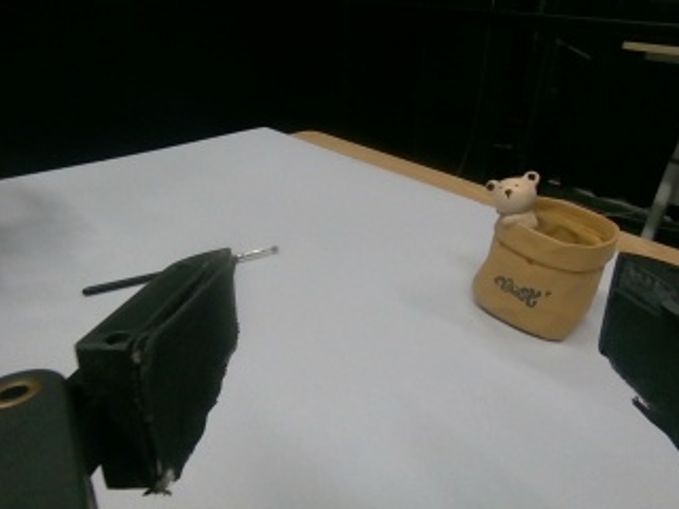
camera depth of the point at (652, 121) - 179.4 cm
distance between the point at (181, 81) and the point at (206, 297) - 113.8 cm
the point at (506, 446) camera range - 23.6 cm
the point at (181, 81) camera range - 109.2 cm
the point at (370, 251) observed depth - 41.0 cm
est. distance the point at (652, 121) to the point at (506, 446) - 206.9 cm
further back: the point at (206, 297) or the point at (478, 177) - The point at (478, 177)
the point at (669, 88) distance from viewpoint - 170.3 cm
